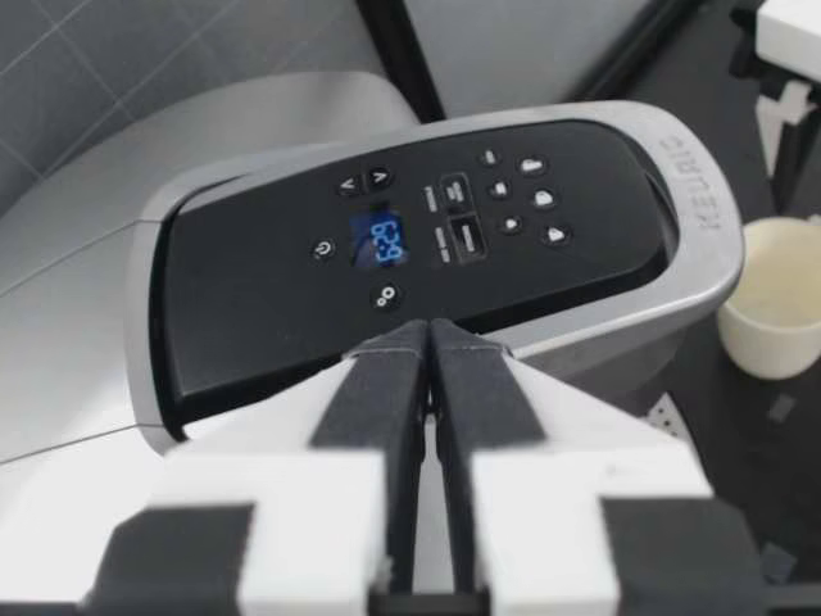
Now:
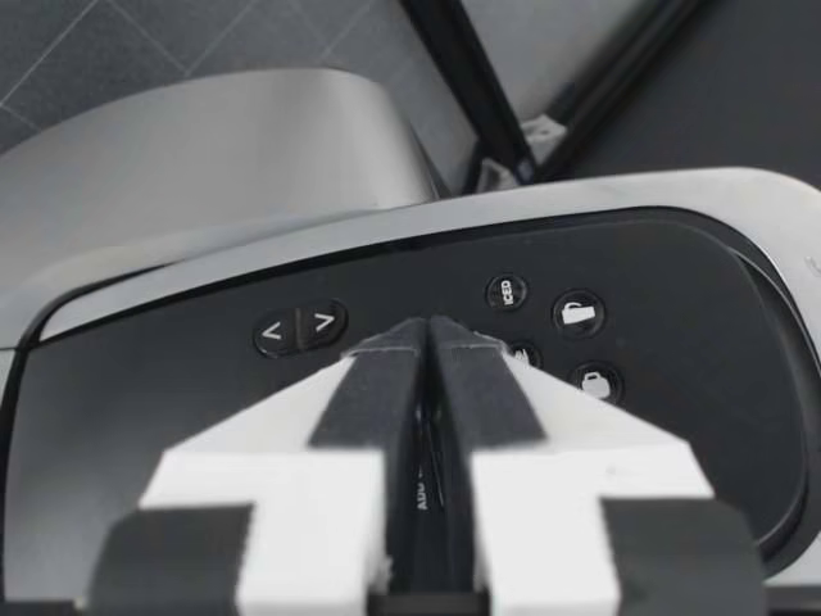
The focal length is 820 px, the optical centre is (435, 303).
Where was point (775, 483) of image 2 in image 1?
[645, 241]
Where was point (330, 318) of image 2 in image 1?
[383, 175]
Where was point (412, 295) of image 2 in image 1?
[431, 164]
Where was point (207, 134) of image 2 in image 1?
[283, 104]
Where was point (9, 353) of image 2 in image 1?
[156, 225]
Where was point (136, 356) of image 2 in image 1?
[252, 211]
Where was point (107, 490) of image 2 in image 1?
[237, 283]
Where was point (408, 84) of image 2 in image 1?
hidden
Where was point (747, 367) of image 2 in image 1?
[627, 189]
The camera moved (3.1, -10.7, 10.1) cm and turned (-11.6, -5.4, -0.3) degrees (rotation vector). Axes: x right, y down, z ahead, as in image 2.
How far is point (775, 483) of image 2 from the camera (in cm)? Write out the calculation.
Same point in image 1: (645, 241)
Lens distortion: small
Corrected for the turn = (645, 241) rotated by (11.6, 5.4, 0.3) degrees = (740, 66)
Parallax in y = 66 - 483 = -417 px
Pixels from centre = 66 - 303 = -237 px
Depth = (focal length * move down - pixels from centre * move ahead) / parallax = (820 * (-10.7) - (-237) * 10.1) / (-417) = (-8774 - (-2393.7)) / (-417) = -6380.3 / (-417) = 15.3 cm
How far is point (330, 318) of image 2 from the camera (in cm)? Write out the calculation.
Same point in image 1: (383, 175)
Lens distortion: small
Corrected for the turn = (383, 175) rotated by (11.6, 5.4, 0.3) degrees = (461, -3)
Parallax in y = -3 - 318 = -321 px
Pixels from centre = -3 - 303 = -306 px
Depth = (focal length * move down - pixels from centre * move ahead) / parallax = (820 * (-10.7) - (-306) * 10.1) / (-321) = (-8774 - (-3090.6)) / (-321) = -5683.4 / (-321) = 17.7 cm
